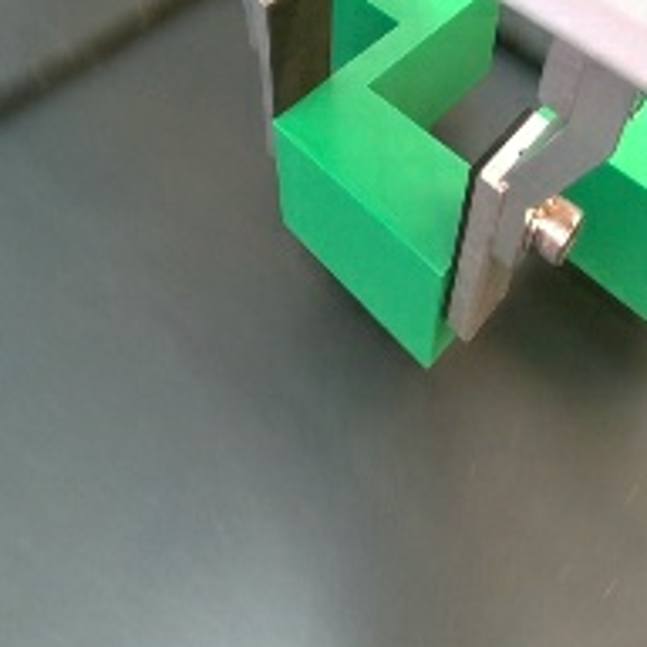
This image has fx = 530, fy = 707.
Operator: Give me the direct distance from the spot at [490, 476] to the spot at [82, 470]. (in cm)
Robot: 11.7 centimeters
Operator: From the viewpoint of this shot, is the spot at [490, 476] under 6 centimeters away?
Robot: No
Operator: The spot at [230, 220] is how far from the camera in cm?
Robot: 19.9 centimeters
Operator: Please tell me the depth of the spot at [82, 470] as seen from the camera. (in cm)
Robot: 15.5 centimeters
